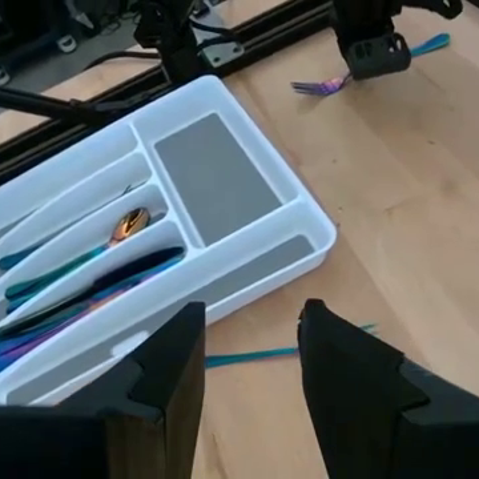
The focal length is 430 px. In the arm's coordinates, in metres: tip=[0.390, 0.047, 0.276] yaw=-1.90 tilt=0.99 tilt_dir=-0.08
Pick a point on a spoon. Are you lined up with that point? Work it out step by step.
Spoon: at (127, 225)
Where the gripper would land if it went straight down: (354, 457)
Error right in the picture ≈ -0.198 m
Error up in the picture ≈ 0.237 m
Picture right, in the arm's axes = (cos(yaw), sin(yaw)) = (cos(-1.90), sin(-1.90)) = (-0.323, -0.946)
Picture up, in the arm's axes = (-sin(yaw), cos(yaw)) = (0.946, -0.323)
Move = error right × picture right + error up × picture up = -0.198 × (-0.323, -0.946) + 0.237 × (0.946, -0.323) = (0.288, 0.111) m
Target = tip + move = (0.390, 0.047) + (0.288, 0.111) = (0.678, 0.158) m
Length of the move = √(0.288² + 0.111²) = 0.309 m
Lined up (within 0.02 m)? 0.309 ≥ 0.02, so no
